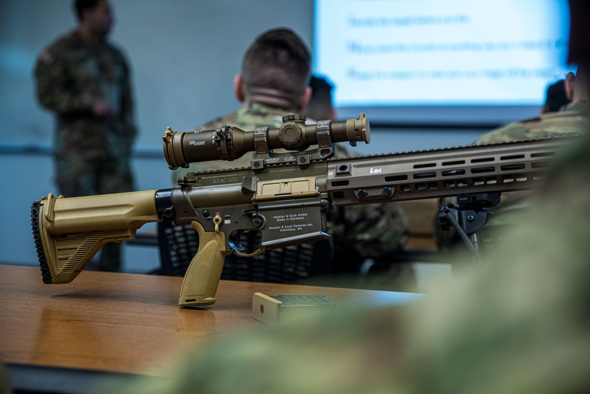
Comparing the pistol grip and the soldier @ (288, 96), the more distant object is the soldier.
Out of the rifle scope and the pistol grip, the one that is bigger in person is the rifle scope.
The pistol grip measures 0.05 m across.
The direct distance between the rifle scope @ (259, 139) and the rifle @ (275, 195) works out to 0.09 m.
